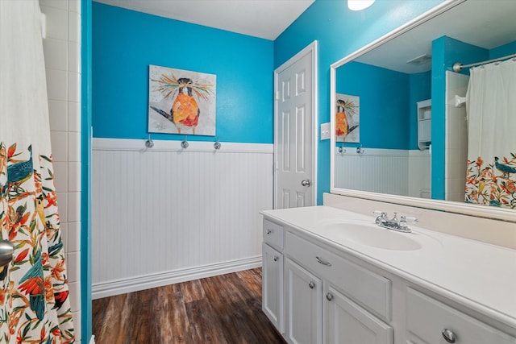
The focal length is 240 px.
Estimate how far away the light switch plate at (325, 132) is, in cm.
186.7
